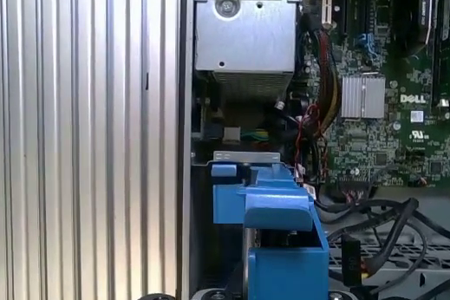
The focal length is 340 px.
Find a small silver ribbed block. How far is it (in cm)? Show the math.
Pixel: (364, 97)
Edge pixels: (362, 74), (362, 118)
Apparent span = 118 − 74 = 44 px
Actual span ≈ 4.5 cm
Distance from the camera = focal length × actual span / apparent span = 340 × 4.5 / 44 = 34.8 cm
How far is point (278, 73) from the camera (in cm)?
21.6
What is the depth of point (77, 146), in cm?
38.7
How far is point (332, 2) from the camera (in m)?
0.351
